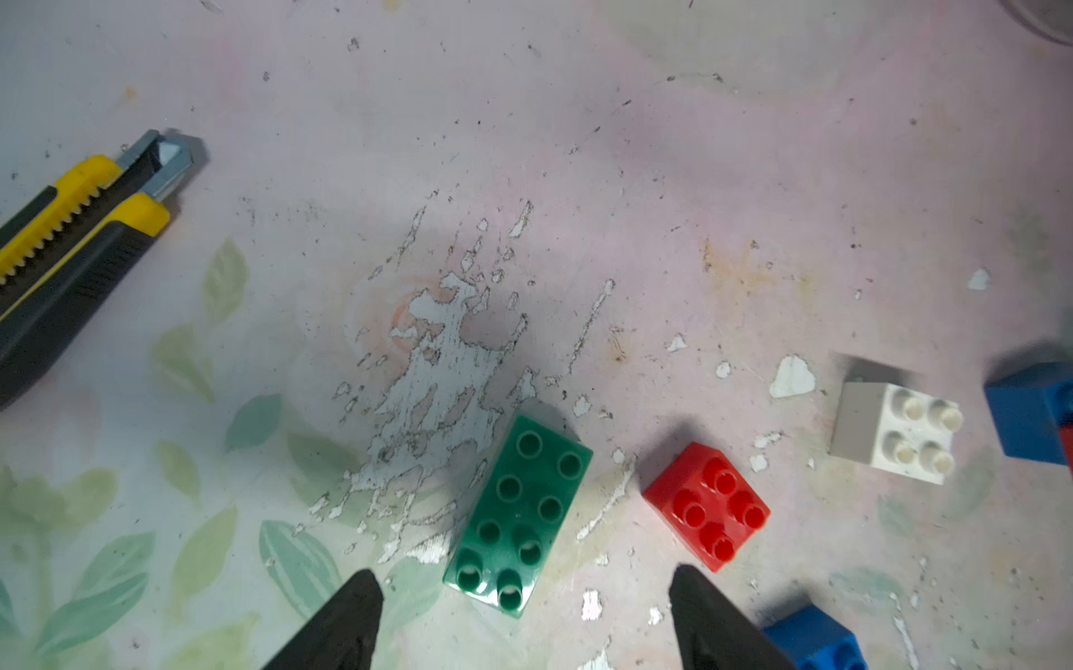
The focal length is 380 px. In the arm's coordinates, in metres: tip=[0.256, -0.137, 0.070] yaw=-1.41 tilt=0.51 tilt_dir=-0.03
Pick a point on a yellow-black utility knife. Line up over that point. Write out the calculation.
Yellow-black utility knife: pixel (76, 243)
Where the gripper would land: (514, 513)
Offset right in the image ~ -0.157 m
Offset up in the image ~ 0.092 m
Image right, in the arm's axes = (cos(yaw), sin(yaw)) = (cos(-1.41), sin(-1.41)) = (0.160, -0.987)
Image up, in the arm's axes = (-sin(yaw), cos(yaw)) = (0.987, 0.160)
Move = offset right * image right + offset up * image up = -0.157 * (0.160, -0.987) + 0.092 * (0.987, 0.160) = (0.066, 0.170) m
Target = tip + move = (0.256, -0.137) + (0.066, 0.170) = (0.322, 0.033) m
Distance to move = sqrt(0.066**2 + 0.170**2) = 0.182 m
Already lined up (within 0.02 m)? 0.182 >= 0.02, so no
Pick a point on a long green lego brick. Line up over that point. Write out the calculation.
Long green lego brick: pixel (517, 513)
Where the gripper would land: (514, 513)
Offset right in the image ~ 0.001 m
Offset up in the image ~ 0.000 m
Image right, in the arm's axes = (cos(yaw), sin(yaw)) = (cos(-1.41), sin(-1.41)) = (0.160, -0.987)
Image up, in the arm's axes = (-sin(yaw), cos(yaw)) = (0.987, 0.160)
Move = offset right * image right + offset up * image up = 0.001 * (0.160, -0.987) + 0.000 * (0.987, 0.160) = (0.000, -0.001) m
Target = tip + move = (0.256, -0.137) + (0.000, -0.001) = (0.256, -0.138) m
Distance to move = sqrt(0.000**2 + (-0.001)**2) = 0.001 m
Already lined up (within 0.02 m)? 0.001 < 0.02, so yes
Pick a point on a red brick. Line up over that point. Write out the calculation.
Red brick: pixel (706, 505)
Where the gripper would land: (514, 513)
Offset right in the image ~ 0.072 m
Offset up in the image ~ -0.001 m
Image right, in the arm's axes = (cos(yaw), sin(yaw)) = (cos(-1.41), sin(-1.41)) = (0.160, -0.987)
Image up, in the arm's axes = (-sin(yaw), cos(yaw)) = (0.987, 0.160)
Move = offset right * image right + offset up * image up = 0.072 * (0.160, -0.987) + (-0.001) * (0.987, 0.160) = (0.011, -0.071) m
Target = tip + move = (0.256, -0.137) + (0.011, -0.071) = (0.267, -0.208) m
Distance to move = sqrt(0.011**2 + (-0.071)**2) = 0.072 m
Already lined up (within 0.02 m)? 0.072 >= 0.02, so no
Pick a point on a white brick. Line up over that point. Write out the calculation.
White brick: pixel (893, 432)
Where the gripper would land: (514, 513)
Offset right in the image ~ 0.148 m
Offset up in the image ~ 0.024 m
Image right, in the arm's axes = (cos(yaw), sin(yaw)) = (cos(-1.41), sin(-1.41)) = (0.160, -0.987)
Image up, in the arm's axes = (-sin(yaw), cos(yaw)) = (0.987, 0.160)
Move = offset right * image right + offset up * image up = 0.148 * (0.160, -0.987) + 0.024 * (0.987, 0.160) = (0.047, -0.142) m
Target = tip + move = (0.256, -0.137) + (0.047, -0.142) = (0.303, -0.279) m
Distance to move = sqrt(0.047**2 + (-0.142)**2) = 0.150 m
Already lined up (within 0.02 m)? 0.150 >= 0.02, so no
